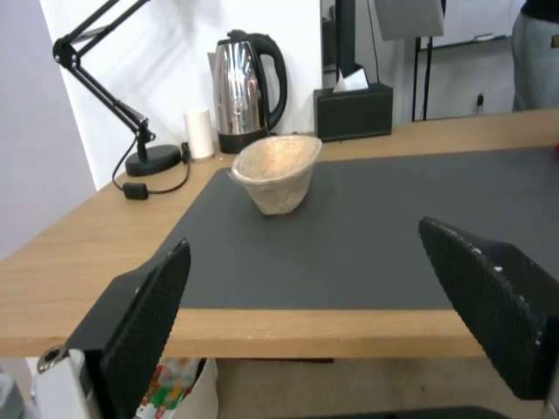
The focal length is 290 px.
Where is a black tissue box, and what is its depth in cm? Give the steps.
Location: (358, 114)
Endpoints: (314, 116), (391, 108)
Span in the image = √((391 − 314)² + (116 − 108)²) = 77 px
True span ≈ 20.3 cm
Depth = focal length × true span / span in the image = 290 × 20.3 / 77 = 76.5 cm
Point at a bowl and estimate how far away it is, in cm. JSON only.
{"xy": [280, 190], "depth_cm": 41.4}
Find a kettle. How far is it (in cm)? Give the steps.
Location: (245, 118)
Endpoints: (214, 93), (287, 88)
Span in the image = √((287 − 214)² + (93 − 88)²) = 73 px
True span ≈ 20.1 cm
Depth = focal length × true span / span in the image = 290 × 20.1 / 73 = 79.8 cm
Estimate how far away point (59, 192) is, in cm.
89.1
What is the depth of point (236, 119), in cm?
75.4
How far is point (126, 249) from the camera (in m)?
0.44
